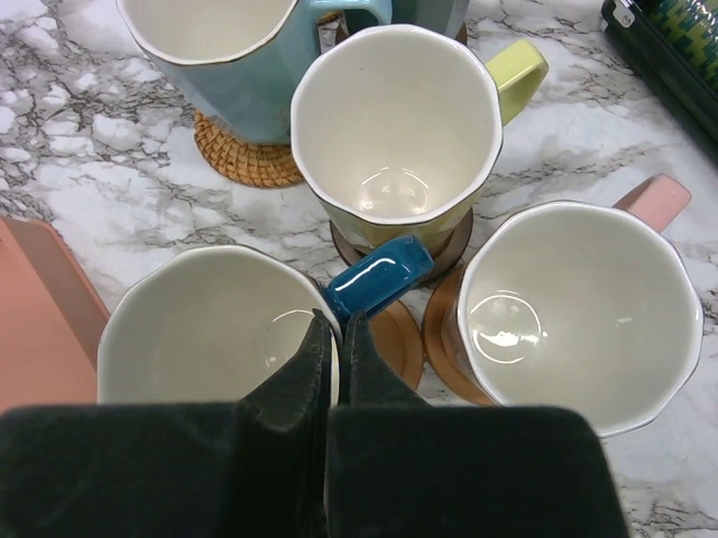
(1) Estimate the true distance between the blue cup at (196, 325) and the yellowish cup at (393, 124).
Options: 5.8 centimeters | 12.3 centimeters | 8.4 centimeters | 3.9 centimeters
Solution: 12.3 centimeters
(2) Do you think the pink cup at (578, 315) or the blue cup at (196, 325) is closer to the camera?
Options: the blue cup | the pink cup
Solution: the blue cup
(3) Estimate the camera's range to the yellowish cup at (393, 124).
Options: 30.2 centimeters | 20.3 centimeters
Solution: 20.3 centimeters
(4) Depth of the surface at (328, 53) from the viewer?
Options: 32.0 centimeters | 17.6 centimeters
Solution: 17.6 centimeters
